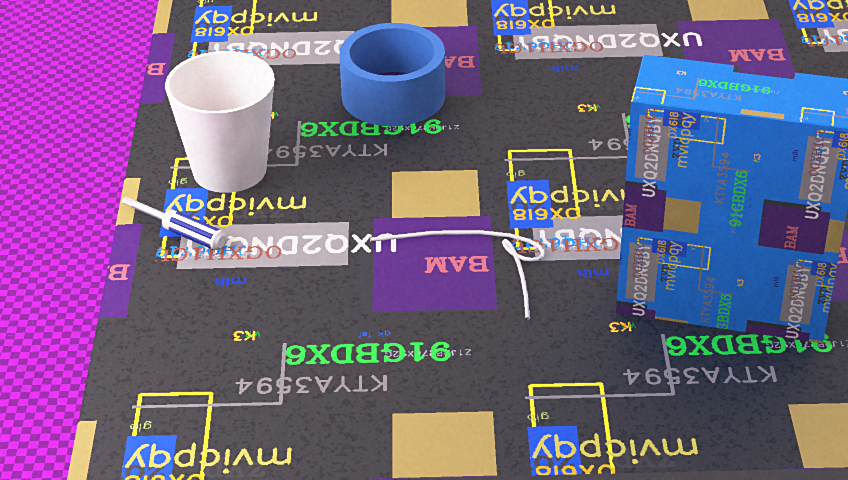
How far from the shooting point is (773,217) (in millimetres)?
1242

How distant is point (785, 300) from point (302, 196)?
0.417 m

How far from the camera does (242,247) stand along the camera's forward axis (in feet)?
4.613

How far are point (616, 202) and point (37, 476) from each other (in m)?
1.002

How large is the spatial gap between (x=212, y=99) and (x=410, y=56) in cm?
20.3

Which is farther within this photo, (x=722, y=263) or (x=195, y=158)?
(x=195, y=158)

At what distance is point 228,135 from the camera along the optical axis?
4.633 ft

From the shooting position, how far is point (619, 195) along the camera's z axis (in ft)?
4.756

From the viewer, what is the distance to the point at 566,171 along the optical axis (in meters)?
1.476

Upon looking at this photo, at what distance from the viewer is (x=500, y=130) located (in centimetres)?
152.3

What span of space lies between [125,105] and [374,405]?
62.36 inches

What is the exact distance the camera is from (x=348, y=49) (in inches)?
60.62

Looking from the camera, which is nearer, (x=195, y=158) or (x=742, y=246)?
(x=742, y=246)

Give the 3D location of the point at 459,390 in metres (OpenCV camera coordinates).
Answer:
(0.026, 0.111, 1.276)

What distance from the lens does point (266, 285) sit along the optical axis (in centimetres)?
137.0

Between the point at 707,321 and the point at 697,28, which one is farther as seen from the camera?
the point at 697,28

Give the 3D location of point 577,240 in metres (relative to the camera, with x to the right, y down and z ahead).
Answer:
(0.125, 0.000, 1.406)
